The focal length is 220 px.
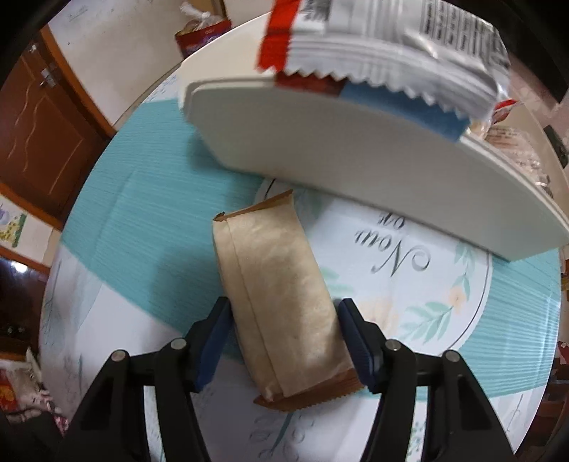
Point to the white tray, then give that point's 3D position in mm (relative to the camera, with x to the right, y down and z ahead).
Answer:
(356, 149), at (33, -44, 90)

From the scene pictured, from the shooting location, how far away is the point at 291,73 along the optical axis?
0.129ft

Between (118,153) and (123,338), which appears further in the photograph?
(118,153)

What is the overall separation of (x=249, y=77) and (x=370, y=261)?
0.121m

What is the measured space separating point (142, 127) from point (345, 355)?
305 millimetres

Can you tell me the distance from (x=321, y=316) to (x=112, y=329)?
0.161 m

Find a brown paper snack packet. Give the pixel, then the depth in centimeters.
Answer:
(274,291), 11.4 centimeters

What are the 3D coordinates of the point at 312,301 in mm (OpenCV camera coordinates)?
(14, 30, 111)

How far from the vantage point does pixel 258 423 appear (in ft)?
0.332

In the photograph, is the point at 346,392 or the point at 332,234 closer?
the point at 346,392

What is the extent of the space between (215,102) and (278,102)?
32 millimetres

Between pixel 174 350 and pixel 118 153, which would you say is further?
pixel 118 153

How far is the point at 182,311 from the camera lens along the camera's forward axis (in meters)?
0.127

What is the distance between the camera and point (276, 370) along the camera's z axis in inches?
3.88

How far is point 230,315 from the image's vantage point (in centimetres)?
11.0

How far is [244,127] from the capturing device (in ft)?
0.323

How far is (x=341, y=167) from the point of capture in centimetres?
10.6

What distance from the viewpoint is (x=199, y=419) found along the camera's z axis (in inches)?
4.01

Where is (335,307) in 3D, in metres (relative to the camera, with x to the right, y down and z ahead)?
(0.030, 0.037, 0.123)
